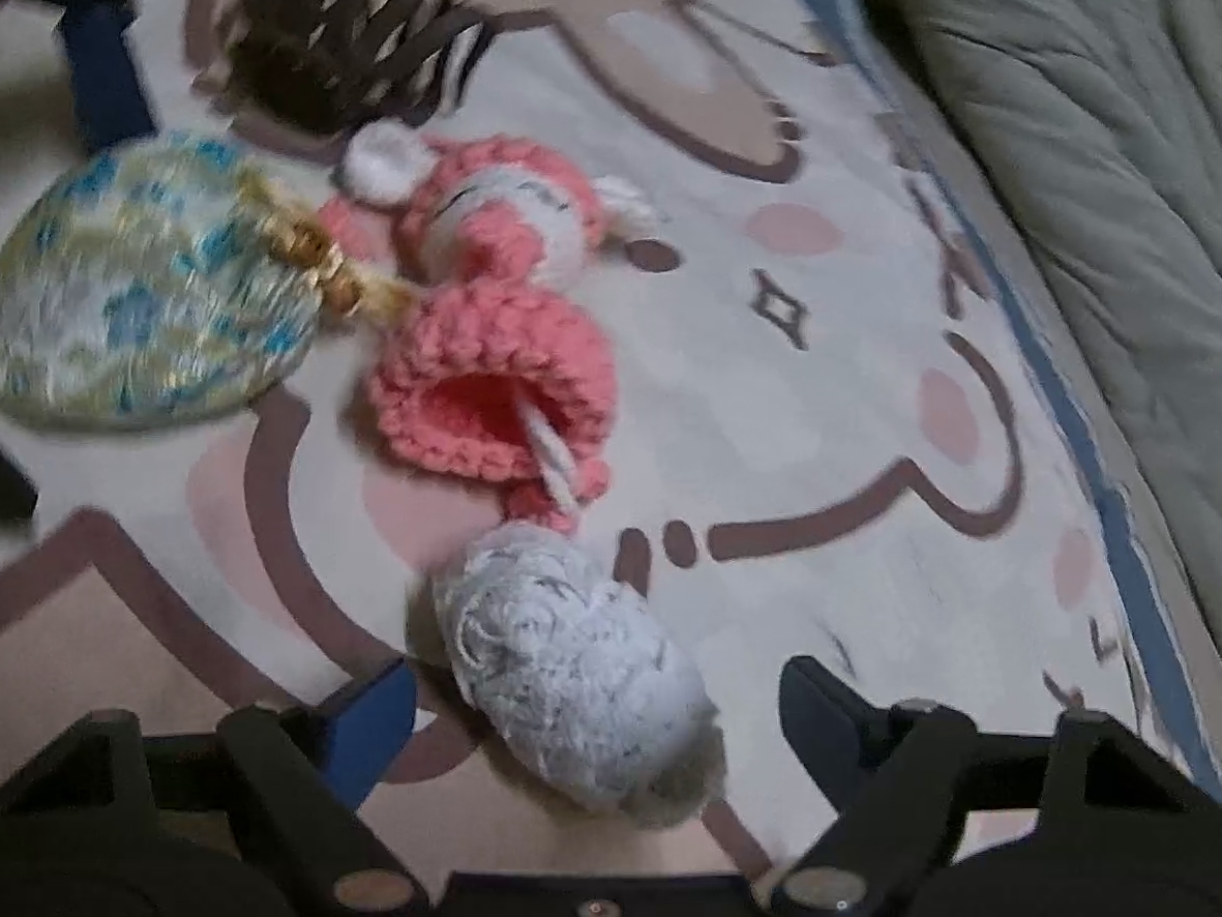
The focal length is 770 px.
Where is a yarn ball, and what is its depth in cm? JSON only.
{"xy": [569, 672], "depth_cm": 15.7}
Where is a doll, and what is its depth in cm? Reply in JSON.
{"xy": [484, 319], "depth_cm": 16.4}
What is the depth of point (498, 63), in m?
0.279
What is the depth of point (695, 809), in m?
0.162
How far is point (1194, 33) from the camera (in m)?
0.518
